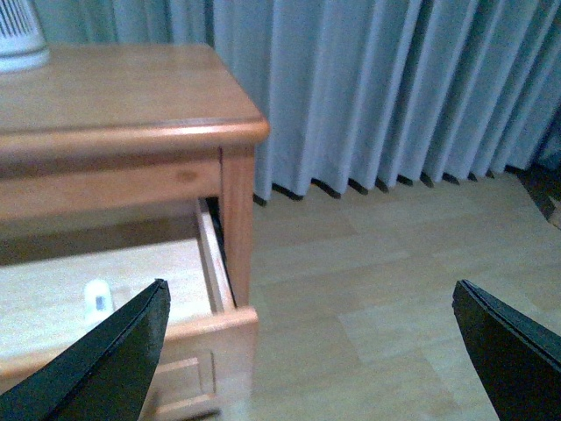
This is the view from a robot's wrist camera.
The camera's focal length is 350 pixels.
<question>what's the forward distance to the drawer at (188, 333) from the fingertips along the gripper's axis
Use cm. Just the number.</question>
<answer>11.3</answer>
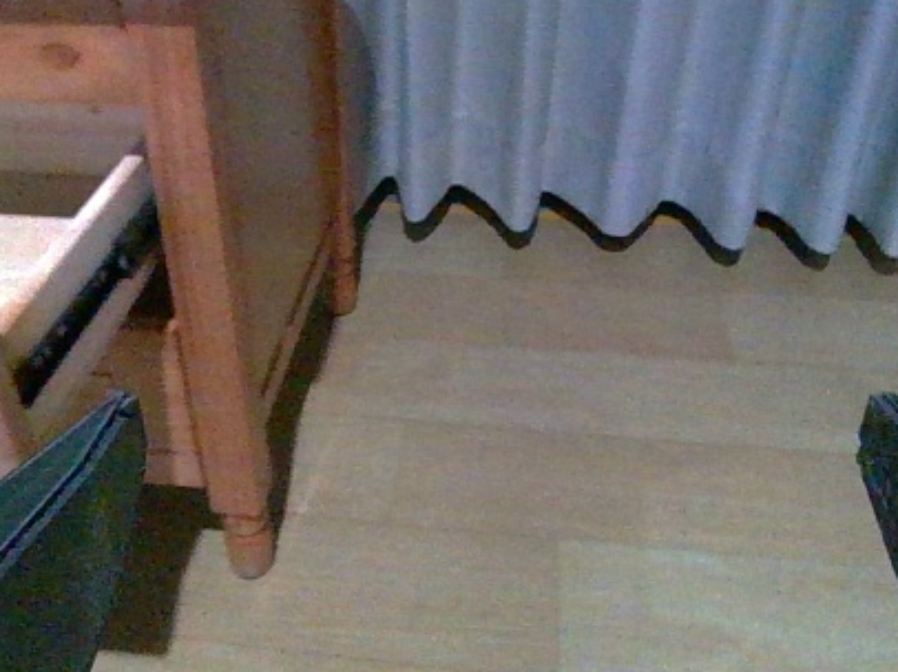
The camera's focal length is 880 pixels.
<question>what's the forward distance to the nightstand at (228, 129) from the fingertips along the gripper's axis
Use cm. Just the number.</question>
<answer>40.2</answer>
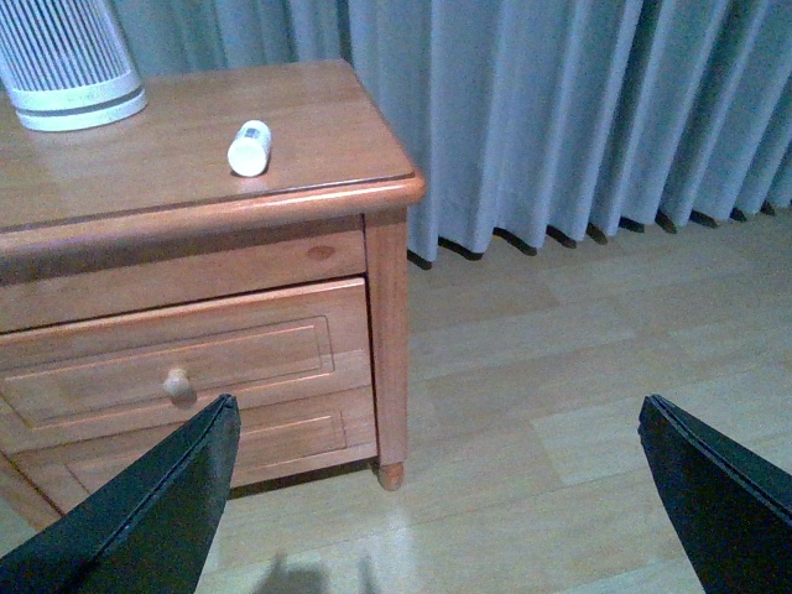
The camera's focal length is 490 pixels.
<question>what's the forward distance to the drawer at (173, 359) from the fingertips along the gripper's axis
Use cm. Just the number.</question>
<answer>29.3</answer>
